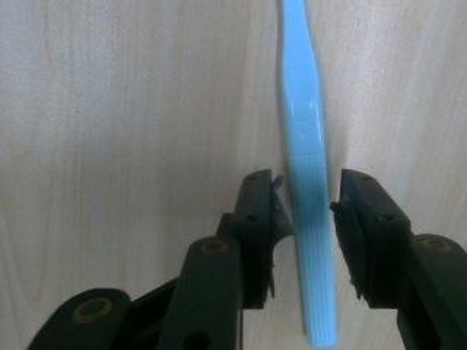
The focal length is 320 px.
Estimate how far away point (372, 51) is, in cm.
11.0
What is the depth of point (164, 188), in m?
0.123
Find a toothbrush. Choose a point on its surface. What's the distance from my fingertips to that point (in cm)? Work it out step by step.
Where the fingertips would meet: at (301, 193), depth ≈ 11.2 cm
Toothbrush: at (299, 70), depth ≈ 10.6 cm
Forward = object depth - fingertip depth = 10.6 - 11.2 = -0.6 cm
Right of the fingertips ≈ -0.1 cm
Down from the fingertips ≈ -4.2 cm
Distance = √(forward² + right² + down²) = √((-0.6)² + (-0.1)² + (-4.2)²) = 4.2 cm
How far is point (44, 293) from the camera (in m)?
0.136
